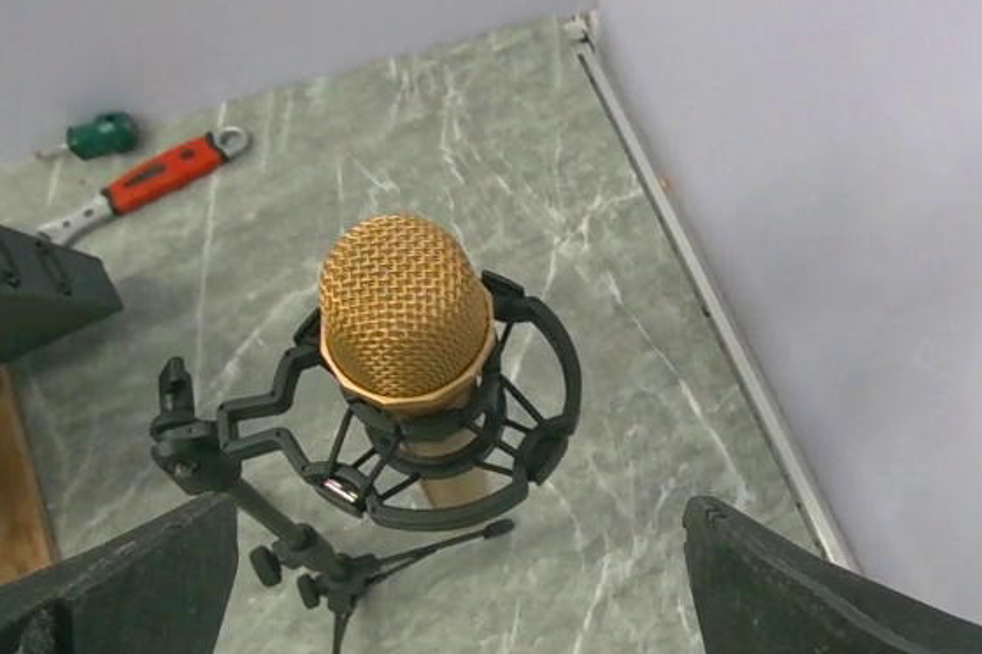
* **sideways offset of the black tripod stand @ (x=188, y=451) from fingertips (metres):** 0.089 left
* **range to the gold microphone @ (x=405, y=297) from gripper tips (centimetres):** 6.6
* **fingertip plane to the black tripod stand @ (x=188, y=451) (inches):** 2.6
